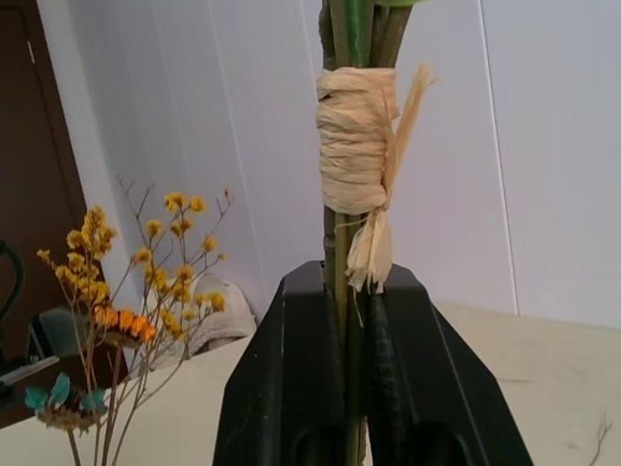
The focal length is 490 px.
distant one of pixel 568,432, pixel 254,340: pixel 568,432
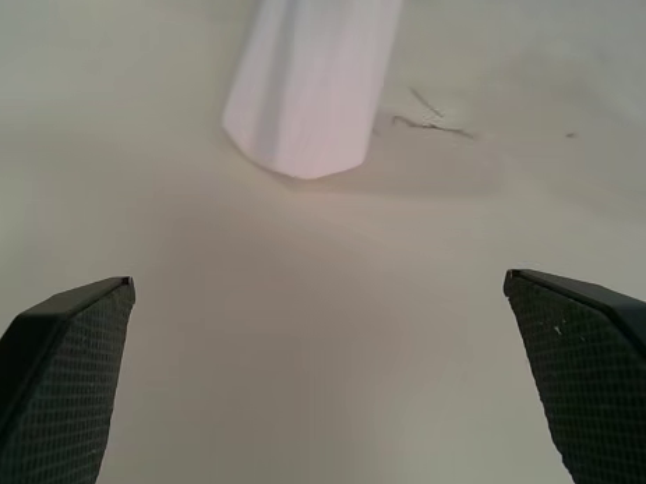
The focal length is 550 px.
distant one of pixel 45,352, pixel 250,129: pixel 250,129
